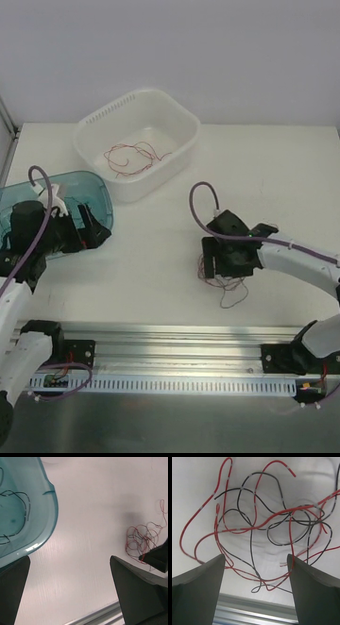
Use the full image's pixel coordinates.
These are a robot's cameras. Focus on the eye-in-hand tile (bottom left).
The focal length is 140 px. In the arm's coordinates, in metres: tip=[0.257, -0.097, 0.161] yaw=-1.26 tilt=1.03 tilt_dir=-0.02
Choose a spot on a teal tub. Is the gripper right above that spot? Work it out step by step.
Teal tub: pixel (52, 527)
Spot straight below the gripper: (31, 556)
Gap right in the image ~ 0.013 m
Gap up in the image ~ 0.047 m
Image right, in the arm's axes = (cos(yaw), sin(yaw)) = (cos(-1.26), sin(-1.26)) = (0.306, -0.952)
Image up, in the arm's axes = (-sin(yaw), cos(yaw)) = (0.952, 0.306)
Move = gap right * image right + gap up * image up = 0.013 * (0.306, -0.952) + 0.047 * (0.952, 0.306) = (0.049, 0.002) m
Goal = tip + move = (0.257, -0.097) + (0.049, 0.002) = (0.306, -0.095) m
Length of the move = sqrt(0.049**2 + 0.002**2) = 0.049 m
Lined up (within 0.02 m)? 0.049 >= 0.02, so no
